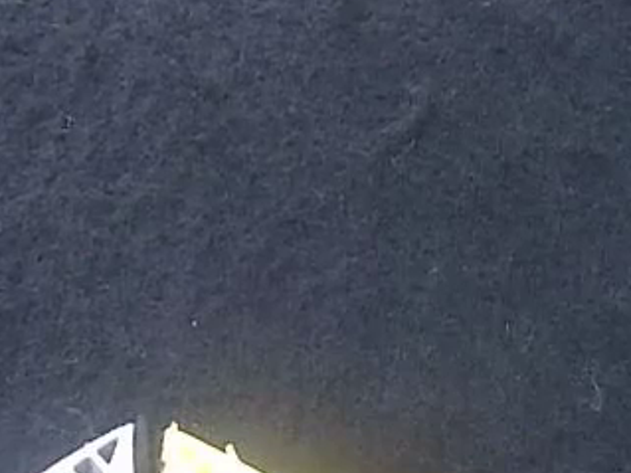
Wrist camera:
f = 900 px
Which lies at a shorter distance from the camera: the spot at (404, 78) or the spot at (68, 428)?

the spot at (68, 428)

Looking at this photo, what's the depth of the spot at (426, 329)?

17.7 centimeters

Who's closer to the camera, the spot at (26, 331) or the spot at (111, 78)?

the spot at (26, 331)

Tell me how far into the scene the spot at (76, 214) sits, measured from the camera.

18.4 centimeters

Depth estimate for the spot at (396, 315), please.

17.8 centimeters

